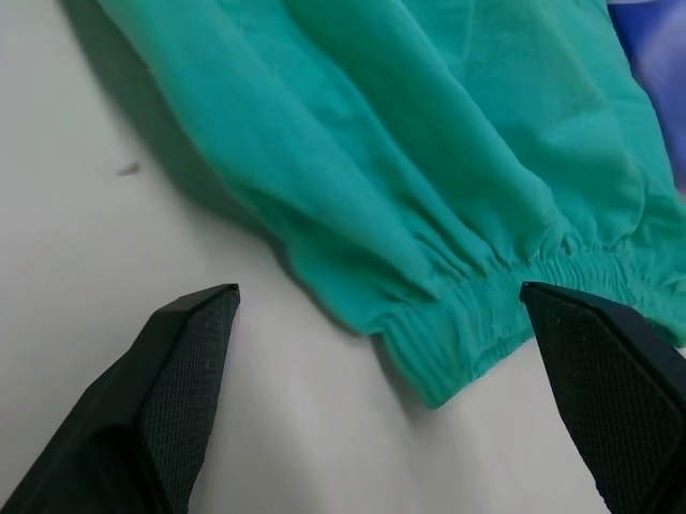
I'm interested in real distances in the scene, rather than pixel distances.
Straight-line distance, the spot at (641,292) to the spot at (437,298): 0.10 m.
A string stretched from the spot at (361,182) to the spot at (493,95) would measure 0.06 m.
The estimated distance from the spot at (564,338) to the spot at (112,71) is 0.12 m.
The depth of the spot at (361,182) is 0.11 m.
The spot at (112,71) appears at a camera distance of 0.10 m.
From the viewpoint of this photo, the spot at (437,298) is 0.12 m away.
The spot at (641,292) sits 0.17 m from the camera.
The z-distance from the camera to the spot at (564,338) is 0.08 m.
